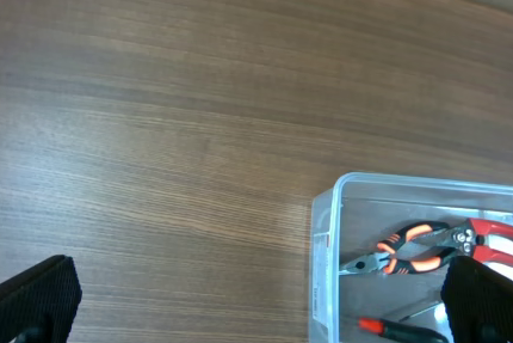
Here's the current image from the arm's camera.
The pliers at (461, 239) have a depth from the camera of 0.436m.
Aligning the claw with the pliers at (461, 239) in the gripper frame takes 0.221m right and 0.223m down.
